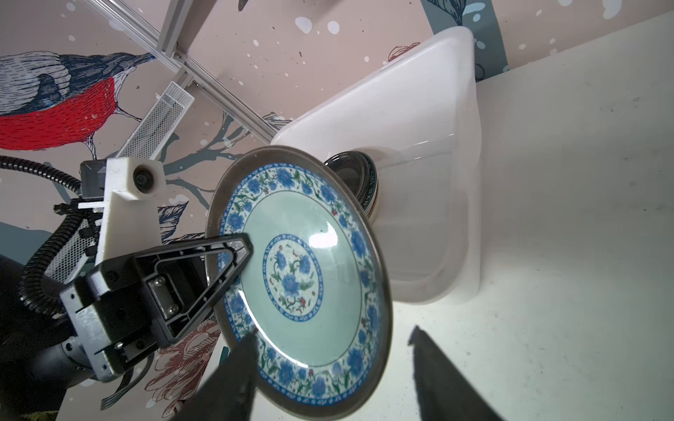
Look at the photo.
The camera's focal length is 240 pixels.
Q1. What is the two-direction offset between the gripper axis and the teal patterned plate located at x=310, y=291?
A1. left: 1.4 cm, then down: 2.2 cm

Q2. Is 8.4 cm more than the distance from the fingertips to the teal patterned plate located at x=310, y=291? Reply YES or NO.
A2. YES

